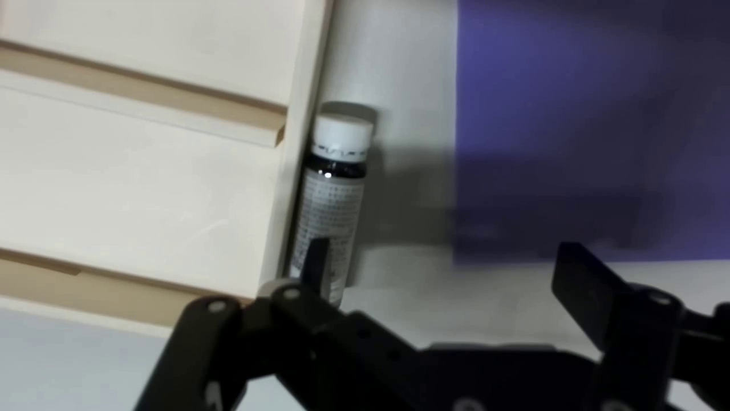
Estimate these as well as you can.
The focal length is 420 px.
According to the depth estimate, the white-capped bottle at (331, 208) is 15cm from the camera.
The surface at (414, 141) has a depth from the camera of 17cm.
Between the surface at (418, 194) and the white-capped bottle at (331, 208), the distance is 4cm.
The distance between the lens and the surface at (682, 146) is 16cm.
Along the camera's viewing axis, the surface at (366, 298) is 19cm out.
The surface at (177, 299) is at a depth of 18cm.
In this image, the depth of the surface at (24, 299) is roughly 16cm.
